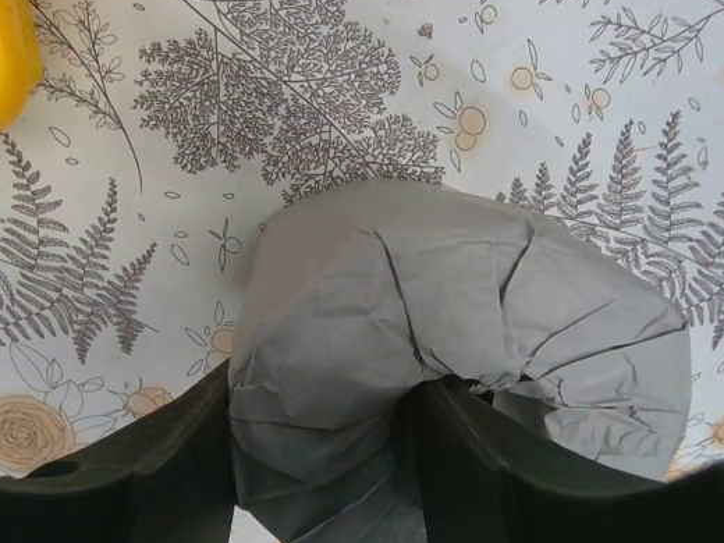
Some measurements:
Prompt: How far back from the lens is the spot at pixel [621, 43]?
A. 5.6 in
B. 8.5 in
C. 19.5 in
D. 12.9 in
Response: B

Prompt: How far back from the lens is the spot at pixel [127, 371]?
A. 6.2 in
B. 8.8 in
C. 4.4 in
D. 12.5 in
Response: B

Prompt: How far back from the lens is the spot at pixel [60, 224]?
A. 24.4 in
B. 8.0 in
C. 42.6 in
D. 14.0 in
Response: B

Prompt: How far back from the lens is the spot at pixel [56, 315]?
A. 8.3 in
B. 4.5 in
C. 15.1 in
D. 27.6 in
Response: A

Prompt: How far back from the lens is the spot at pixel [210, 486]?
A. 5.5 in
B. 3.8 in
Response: B

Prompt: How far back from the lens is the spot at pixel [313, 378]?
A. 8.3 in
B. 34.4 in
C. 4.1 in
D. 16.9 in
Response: C

